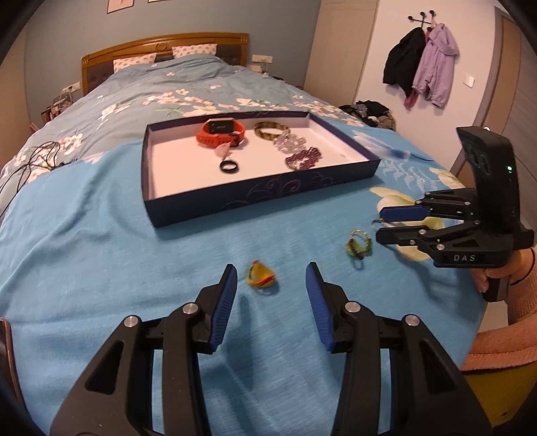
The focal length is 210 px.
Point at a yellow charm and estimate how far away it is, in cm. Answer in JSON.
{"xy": [260, 276], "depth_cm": 13.9}
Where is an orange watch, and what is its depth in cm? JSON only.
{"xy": [207, 137], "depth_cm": 25.5}
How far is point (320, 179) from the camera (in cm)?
22.3
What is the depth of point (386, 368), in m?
0.10
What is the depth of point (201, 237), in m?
0.16
